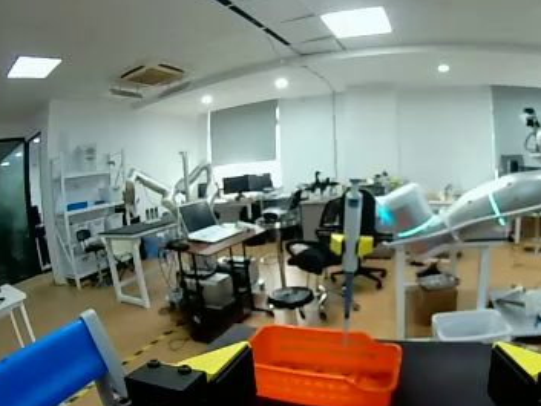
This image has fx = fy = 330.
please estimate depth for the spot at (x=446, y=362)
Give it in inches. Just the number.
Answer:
21.2
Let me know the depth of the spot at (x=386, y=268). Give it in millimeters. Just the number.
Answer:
3441
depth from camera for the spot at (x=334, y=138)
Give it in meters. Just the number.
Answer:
5.411
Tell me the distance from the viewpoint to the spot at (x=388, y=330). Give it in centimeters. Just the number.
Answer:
211.1
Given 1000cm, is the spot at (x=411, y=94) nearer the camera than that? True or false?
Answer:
true
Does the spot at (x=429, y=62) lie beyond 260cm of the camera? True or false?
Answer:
true
